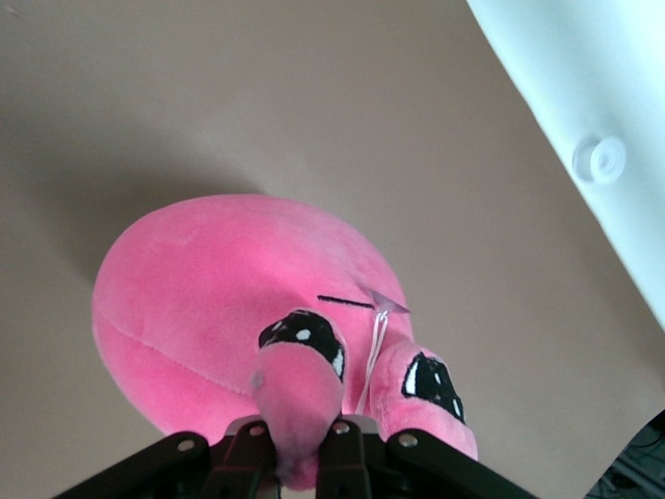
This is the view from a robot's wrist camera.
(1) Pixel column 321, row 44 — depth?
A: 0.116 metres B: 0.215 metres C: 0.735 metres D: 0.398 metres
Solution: D
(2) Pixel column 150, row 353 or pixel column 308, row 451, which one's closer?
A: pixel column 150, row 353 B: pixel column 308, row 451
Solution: B
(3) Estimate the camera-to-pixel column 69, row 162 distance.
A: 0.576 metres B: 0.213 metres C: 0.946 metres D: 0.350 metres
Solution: D
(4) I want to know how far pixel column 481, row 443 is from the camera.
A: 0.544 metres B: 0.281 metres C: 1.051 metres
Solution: A
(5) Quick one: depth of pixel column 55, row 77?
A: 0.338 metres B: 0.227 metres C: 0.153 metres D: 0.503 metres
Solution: A
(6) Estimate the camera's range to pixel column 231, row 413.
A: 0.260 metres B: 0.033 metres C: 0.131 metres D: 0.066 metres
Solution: A
